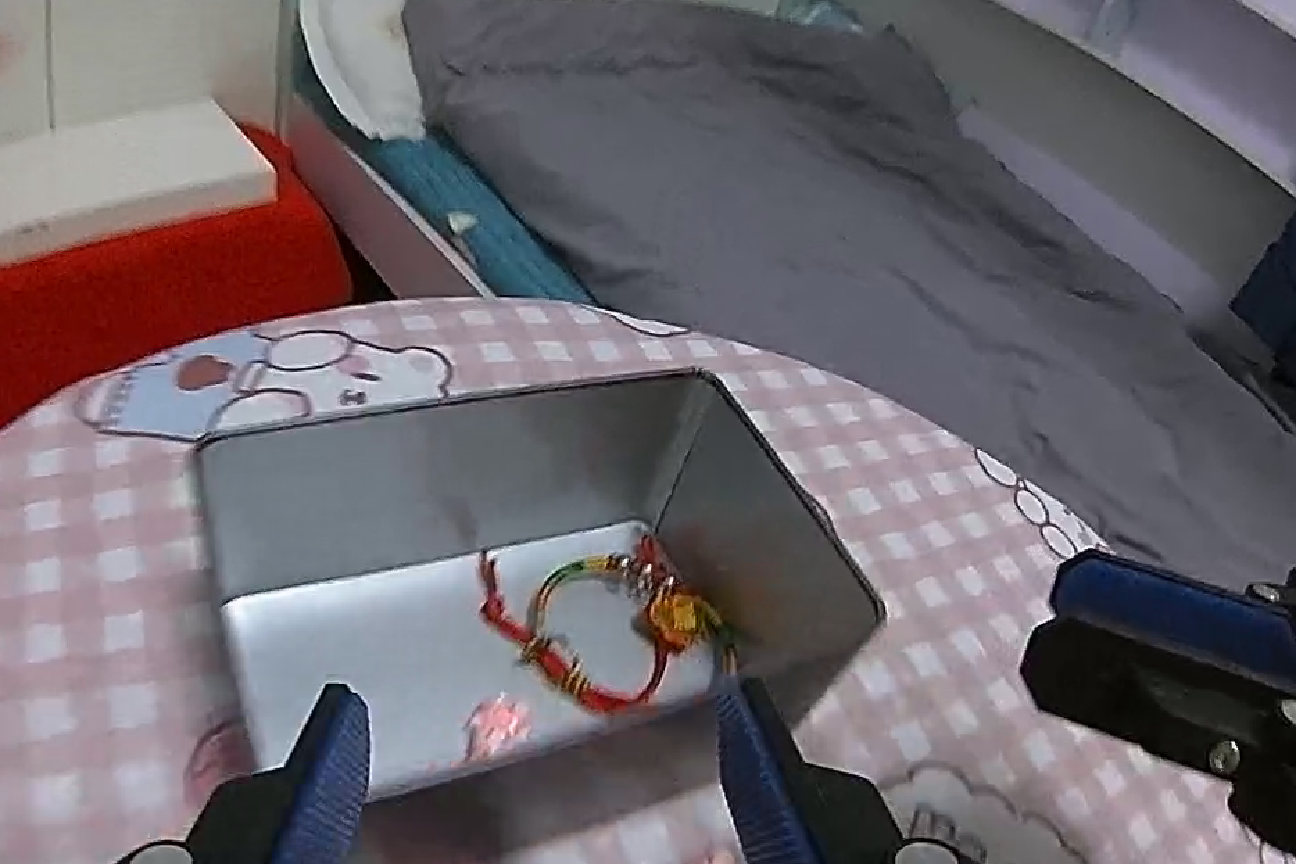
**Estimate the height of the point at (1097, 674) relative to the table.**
Its height is 11.9 cm.

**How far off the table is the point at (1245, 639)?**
Its height is 12.4 cm.

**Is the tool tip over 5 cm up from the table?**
Yes

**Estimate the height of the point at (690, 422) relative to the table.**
Its height is 5.0 cm.

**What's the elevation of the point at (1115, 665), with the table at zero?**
Its height is 12.2 cm.

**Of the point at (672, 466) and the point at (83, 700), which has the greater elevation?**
The point at (672, 466) is higher.

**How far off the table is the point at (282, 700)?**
Its height is 0.0 cm.

